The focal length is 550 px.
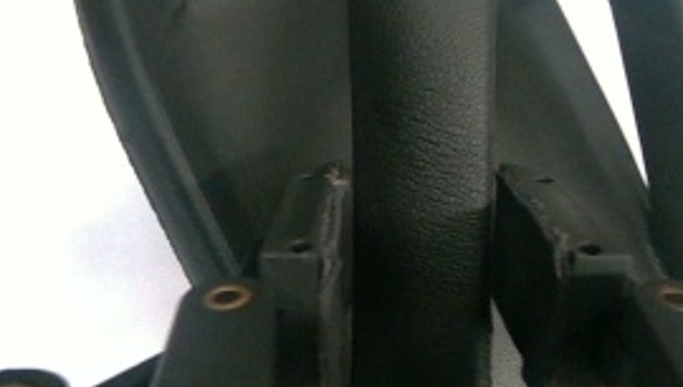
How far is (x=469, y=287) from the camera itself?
3.68 inches

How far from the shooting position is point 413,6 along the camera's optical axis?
90 mm

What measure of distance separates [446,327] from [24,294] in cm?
25.3

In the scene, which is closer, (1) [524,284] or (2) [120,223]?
(1) [524,284]

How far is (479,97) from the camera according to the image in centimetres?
9.1

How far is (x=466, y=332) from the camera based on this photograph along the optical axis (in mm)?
93

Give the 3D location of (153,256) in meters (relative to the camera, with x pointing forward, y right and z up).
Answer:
(0.292, -0.098, -0.033)

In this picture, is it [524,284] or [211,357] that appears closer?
[211,357]

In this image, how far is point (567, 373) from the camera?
78 mm

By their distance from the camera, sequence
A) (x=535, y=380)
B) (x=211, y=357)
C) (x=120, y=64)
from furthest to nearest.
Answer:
(x=120, y=64) → (x=535, y=380) → (x=211, y=357)

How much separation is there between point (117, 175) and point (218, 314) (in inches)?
9.81

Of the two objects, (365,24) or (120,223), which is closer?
(365,24)

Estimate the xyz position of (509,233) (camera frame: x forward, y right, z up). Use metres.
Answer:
(0.094, 0.029, -0.007)

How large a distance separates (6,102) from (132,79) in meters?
0.220

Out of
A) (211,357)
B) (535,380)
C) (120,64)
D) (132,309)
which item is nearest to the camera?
(211,357)

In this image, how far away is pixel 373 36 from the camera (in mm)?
92

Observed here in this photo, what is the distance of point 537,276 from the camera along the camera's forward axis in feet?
0.270

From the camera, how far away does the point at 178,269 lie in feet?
0.965

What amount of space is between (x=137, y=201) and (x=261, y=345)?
0.251 meters

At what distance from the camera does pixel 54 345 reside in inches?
10.81

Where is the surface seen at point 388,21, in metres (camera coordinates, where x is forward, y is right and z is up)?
(0.091, 0.008, 0.029)
